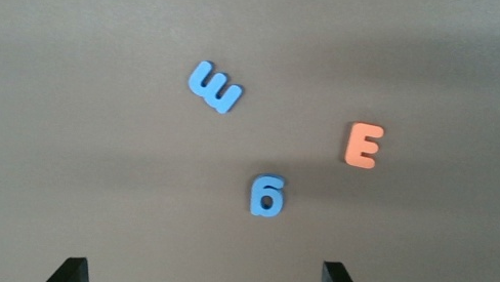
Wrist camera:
With the blue m-shaped letter near column 201, row 87 as the fixed target, is the small blue letter near column 269, row 185 moved down or up in the image?
Answer:
Up
Would a 70 mm advance along the gripper axis move the fingertips beyond the level of the blue m-shaped letter near column 201, row 87? Yes or no?
Answer:
No
If we drive the gripper forward 80 mm, do the fingertips go past the point where they'd be even with the small blue letter near column 269, row 185? Yes or no?
Answer:
No
